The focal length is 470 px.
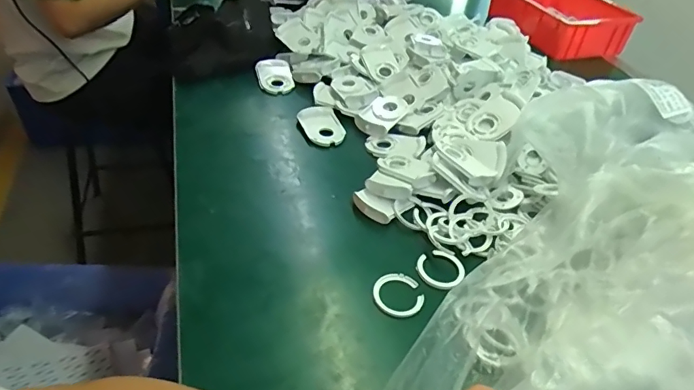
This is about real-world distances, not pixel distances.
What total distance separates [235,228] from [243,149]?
0.164 m

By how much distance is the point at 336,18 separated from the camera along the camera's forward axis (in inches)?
35.75

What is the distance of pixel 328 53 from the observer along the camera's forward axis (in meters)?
0.868

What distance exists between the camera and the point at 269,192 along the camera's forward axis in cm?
59.2

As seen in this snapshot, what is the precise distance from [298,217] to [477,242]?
21.3 centimetres

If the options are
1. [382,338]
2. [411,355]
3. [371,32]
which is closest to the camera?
[411,355]

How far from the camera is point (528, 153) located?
65.5 centimetres

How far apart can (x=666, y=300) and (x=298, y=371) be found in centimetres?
31.7

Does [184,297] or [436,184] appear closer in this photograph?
[184,297]

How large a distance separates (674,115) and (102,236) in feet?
4.958

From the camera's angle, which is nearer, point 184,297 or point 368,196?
point 184,297

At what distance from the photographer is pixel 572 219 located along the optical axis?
17.00 inches

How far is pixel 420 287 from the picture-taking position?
500 mm

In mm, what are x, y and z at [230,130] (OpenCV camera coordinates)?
(-171, -96, 697)

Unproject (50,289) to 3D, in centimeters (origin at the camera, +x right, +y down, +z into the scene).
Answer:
(-75.5, 24.2, 120.3)

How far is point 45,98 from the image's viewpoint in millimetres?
1139

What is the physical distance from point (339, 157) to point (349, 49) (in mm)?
291

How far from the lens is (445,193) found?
584 millimetres

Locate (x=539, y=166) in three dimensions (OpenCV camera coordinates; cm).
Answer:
(26.6, -4.0, 65.3)

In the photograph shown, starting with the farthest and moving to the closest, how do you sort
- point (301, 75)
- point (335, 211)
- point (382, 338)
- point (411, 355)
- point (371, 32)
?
point (371, 32)
point (301, 75)
point (335, 211)
point (382, 338)
point (411, 355)

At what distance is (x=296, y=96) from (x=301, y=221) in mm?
316

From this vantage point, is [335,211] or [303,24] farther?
[303,24]

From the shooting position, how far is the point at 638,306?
1.302ft
